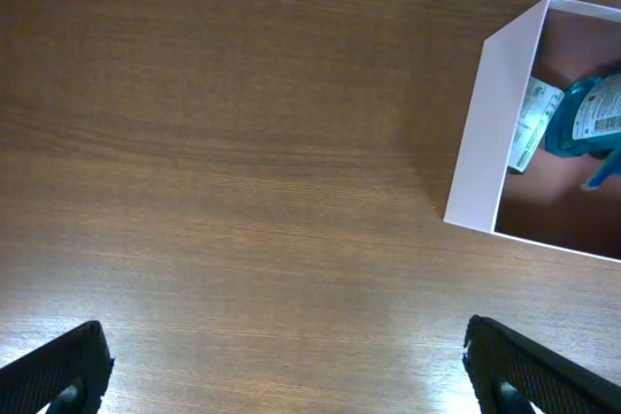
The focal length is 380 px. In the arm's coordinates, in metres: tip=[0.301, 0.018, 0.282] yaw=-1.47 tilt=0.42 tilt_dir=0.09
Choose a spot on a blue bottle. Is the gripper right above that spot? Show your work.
Blue bottle: at (606, 116)
Where the gripper would land: (290, 230)
Gap right in the image ≈ 0.263 m
Gap up in the image ≈ 0.104 m
Image right, in the arm's axes = (cos(yaw), sin(yaw)) = (cos(-1.47), sin(-1.47)) = (0.101, -0.995)
Image up, in the arm's axes = (-sin(yaw), cos(yaw)) = (0.995, 0.101)
Move = gap right × image right + gap up × image up = 0.263 × (0.101, -0.995) + 0.104 × (0.995, 0.101) = (0.130, -0.251) m
New position = tip + move = (0.301, 0.018) + (0.130, -0.251) = (0.431, -0.233) m
Distance to move = √(0.130² + (-0.251)²) = 0.283 m
Lined up (within 0.02 m)? 0.283 ≥ 0.02, so no
